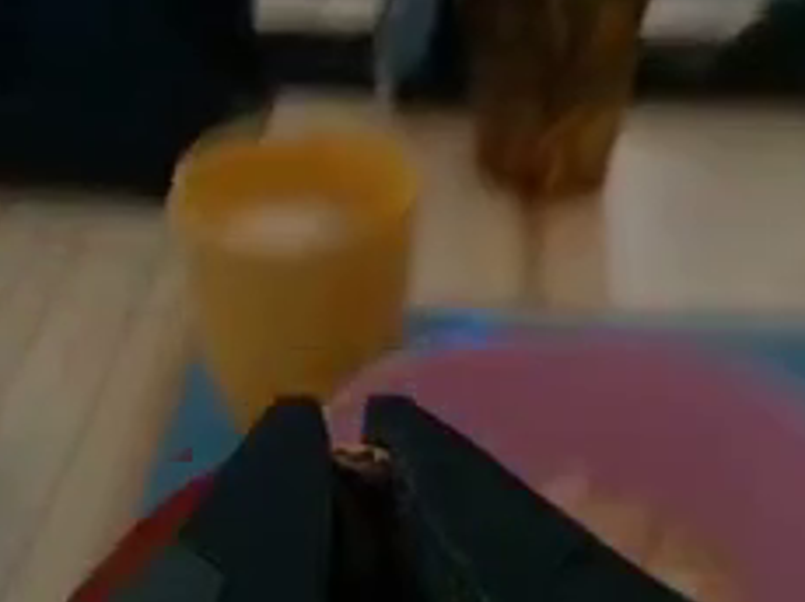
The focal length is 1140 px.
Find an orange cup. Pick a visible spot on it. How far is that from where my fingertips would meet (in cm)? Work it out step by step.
Where the fingertips would meet: pixel (361, 461), depth ≈ 11.0 cm
Orange cup: pixel (299, 201), depth ≈ 39.7 cm
Forward = object depth − fingertip depth = 39.7 − 11.0 = 28.7 cm
Right of the fingertips ≈ 0.5 cm
Down from the fingertips ≈ -4.1 cm
Total distance = √(forward² + right² + down²) = √(28.7² + 0.5² + (-4.1)²) = 29.0 cm
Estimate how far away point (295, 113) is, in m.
0.66
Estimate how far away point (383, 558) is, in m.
0.09
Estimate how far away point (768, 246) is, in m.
0.51
